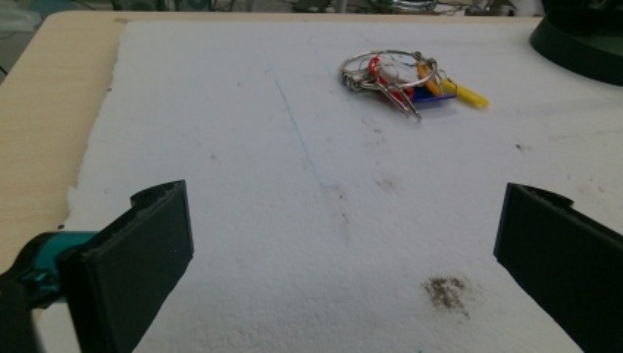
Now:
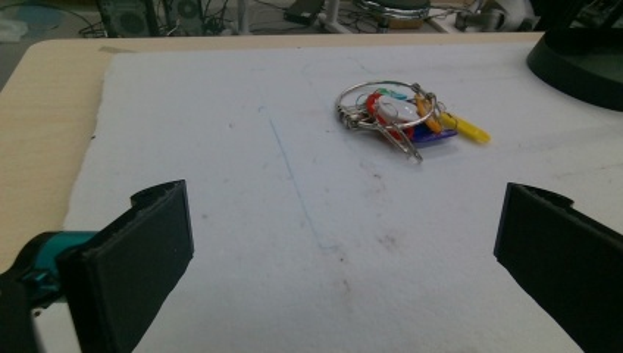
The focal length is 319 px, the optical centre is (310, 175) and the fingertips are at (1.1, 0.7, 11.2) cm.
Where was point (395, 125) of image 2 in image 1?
[396, 85]
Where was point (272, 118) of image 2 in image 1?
[278, 79]
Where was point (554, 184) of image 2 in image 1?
[549, 144]
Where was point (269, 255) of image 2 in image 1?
[273, 191]
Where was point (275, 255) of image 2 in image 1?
[278, 190]
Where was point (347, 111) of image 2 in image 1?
[350, 74]
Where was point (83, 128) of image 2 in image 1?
[99, 85]
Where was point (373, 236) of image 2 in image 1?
[372, 179]
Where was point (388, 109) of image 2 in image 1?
[389, 70]
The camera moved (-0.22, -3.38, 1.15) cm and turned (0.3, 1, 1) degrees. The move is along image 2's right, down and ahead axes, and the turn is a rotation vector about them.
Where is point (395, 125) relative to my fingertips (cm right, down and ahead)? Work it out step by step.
Match in image 1: (396, 85)
Lens distortion: small
Without the rotation = (396, 85) rotated by (-0.3, -1, -1) degrees = (388, 86)
Parallax in y = 86 - 125 = -39 px
Pixels from centre = 86 - 175 = -89 px
Depth = (focal length × move down - pixels from centre × move ahead) / parallax = (319 × (-3.38) - (-89) × 1.15) / (-39) = (-1078.22 - (-102.35)) / (-39) = -975.87 / (-39) = 25.0 cm
Right of the camera = (x - centre x) × depth / focal length = (395 - 310) × 25.0 / 319 = 6.7 cm
Down from the camera = (y - centre y) × depth / focal length = (125 - 175) × 25.0 / 319 = -3.9 cm
From the fingertips = (right, down, depth) - fingertips = (6.7, -3.9, 25.0) - (1.1, 0.7, 11.2) = (5.6, -4.6, 13.8) cm
Between the fingers? no
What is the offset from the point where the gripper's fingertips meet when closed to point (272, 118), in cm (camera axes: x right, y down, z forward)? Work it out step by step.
Match in image 1: (278, 79)
Lens distortion: small
Without the rotation = (278, 79) rotated by (-0.3, -1, -1) degrees = (271, 81)
Parallax in y = 81 - 118 = -37 px
Pixels from centre = 81 - 175 = -94 px
Depth = (focal length × move down - pixels from centre × move ahead) / parallax = (319 × (-3.38) - (-94) × 1.15) / (-37) = (-1078.22 - (-108.1)) / (-37) = -970.12 / (-37) = 26.2 cm
Right of the camera = (x - centre x) × depth / focal length = (272 - 310) × 26.2 / 319 = -3.1 cm
Down from the camera = (y - centre y) × depth / focal length = (118 - 175) × 26.2 / 319 = -4.7 cm
From the fingertips = (right, down, depth) - fingertips = (-3.1, -4.7, 26.2) - (1.1, 0.7, 11.2) = (-4.2, -5.4, 15.0) cm
Between the fingers? no
